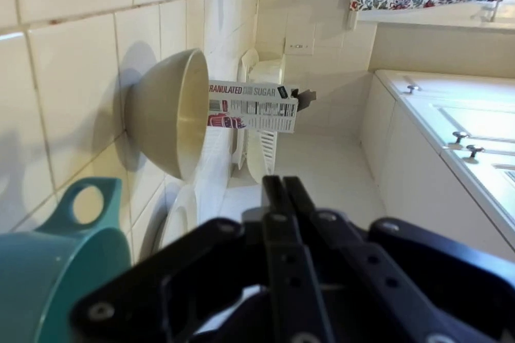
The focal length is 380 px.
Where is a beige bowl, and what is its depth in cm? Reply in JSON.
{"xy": [166, 102], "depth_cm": 30.3}
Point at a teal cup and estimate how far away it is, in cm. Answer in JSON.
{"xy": [14, 282], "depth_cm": 15.3}
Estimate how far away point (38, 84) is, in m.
0.21
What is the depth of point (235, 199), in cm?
119.6
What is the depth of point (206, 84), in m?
0.40
